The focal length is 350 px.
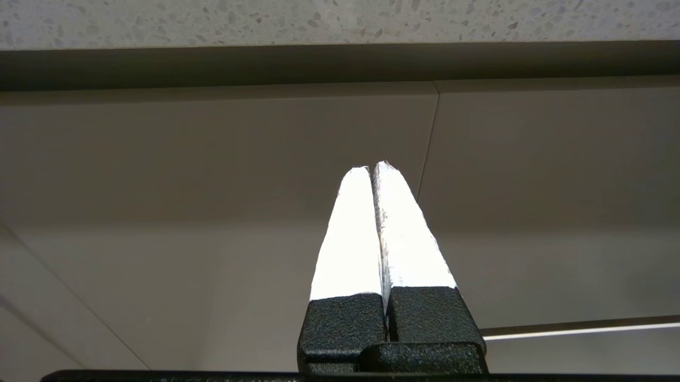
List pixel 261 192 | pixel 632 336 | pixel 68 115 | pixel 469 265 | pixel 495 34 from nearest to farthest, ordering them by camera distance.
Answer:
pixel 495 34 < pixel 68 115 < pixel 261 192 < pixel 469 265 < pixel 632 336

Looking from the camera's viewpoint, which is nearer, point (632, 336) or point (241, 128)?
point (241, 128)

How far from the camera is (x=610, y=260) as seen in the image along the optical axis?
336mm

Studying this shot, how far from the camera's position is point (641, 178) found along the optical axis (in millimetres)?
257

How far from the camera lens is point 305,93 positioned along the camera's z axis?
0.647 feet

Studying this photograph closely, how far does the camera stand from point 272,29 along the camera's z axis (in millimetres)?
150

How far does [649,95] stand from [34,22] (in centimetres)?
32.0

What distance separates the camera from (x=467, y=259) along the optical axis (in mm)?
319

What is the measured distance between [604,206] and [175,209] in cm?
33.5

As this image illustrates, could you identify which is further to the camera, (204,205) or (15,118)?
(204,205)

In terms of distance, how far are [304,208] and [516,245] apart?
0.636 ft

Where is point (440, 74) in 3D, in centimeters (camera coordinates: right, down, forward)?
(5.8, -7.1, 20.1)

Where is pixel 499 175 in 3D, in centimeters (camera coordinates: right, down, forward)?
(11.3, -1.5, 24.7)

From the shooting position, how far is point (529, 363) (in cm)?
49.7

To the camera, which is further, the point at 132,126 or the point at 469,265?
the point at 469,265

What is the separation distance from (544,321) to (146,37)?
487mm

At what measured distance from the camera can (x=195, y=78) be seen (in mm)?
191

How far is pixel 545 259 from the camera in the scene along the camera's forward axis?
327 millimetres

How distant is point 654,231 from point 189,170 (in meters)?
0.39

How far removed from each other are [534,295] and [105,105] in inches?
16.52

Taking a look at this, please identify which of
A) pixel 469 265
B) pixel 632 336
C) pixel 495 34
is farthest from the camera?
pixel 632 336

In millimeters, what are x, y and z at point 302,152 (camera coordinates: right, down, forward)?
(-25, -28, 223)

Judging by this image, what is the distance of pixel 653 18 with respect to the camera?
0.16 meters
